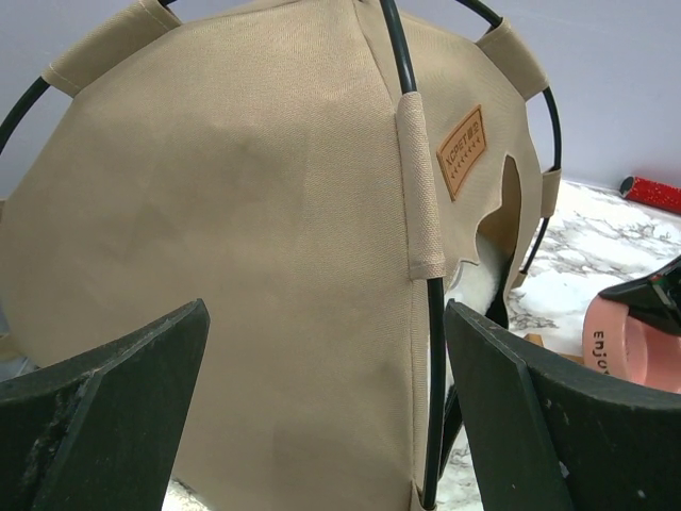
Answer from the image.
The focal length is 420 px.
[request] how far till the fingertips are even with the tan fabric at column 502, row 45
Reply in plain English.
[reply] The along-axis distance from the fingertips to the tan fabric at column 502, row 45 works out to 192 millimetres.
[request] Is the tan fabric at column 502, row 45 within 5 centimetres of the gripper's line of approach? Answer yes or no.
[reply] No
